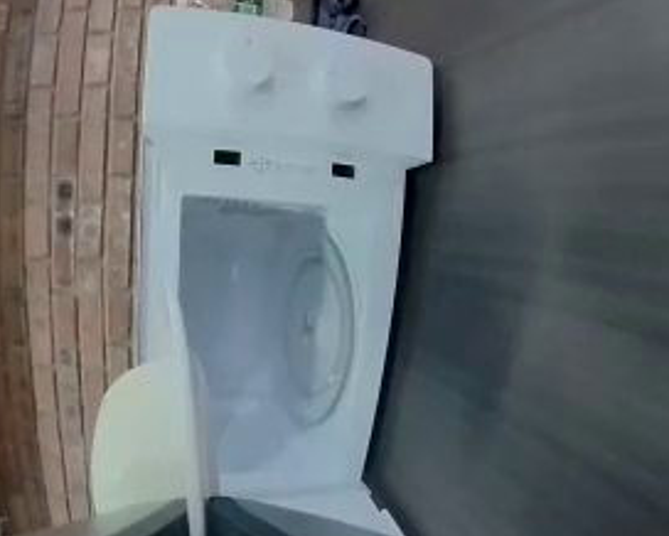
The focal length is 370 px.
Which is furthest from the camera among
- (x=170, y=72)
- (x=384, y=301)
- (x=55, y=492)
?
(x=55, y=492)

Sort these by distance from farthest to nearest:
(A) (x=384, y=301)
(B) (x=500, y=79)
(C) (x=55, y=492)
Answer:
(C) (x=55, y=492)
(A) (x=384, y=301)
(B) (x=500, y=79)

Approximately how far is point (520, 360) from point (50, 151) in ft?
2.701

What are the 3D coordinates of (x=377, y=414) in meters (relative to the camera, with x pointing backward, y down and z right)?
(-0.400, 0.158, 0.053)

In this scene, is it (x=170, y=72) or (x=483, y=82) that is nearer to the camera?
(x=170, y=72)

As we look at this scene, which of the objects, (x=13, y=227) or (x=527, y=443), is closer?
(x=527, y=443)

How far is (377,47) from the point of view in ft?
1.007

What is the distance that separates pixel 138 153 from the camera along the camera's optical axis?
675mm

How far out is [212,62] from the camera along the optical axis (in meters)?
0.246

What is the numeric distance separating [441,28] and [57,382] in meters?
0.902

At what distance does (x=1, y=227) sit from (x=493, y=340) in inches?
33.31

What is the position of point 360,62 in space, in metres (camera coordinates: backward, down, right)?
(-0.299, -0.166, 0.028)

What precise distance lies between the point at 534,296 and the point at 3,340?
0.903 meters

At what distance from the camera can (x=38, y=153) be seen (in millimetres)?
583

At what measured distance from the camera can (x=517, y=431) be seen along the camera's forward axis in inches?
9.99

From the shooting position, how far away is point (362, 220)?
0.374 metres

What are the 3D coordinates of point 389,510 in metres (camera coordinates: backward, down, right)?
(-0.351, 0.247, 0.072)

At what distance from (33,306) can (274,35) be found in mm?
717

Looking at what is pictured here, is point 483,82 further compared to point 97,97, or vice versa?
point 97,97

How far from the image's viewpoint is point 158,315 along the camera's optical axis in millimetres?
268

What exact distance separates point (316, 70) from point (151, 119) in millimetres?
131

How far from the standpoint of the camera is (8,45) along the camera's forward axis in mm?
527

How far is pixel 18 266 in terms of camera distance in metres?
0.581
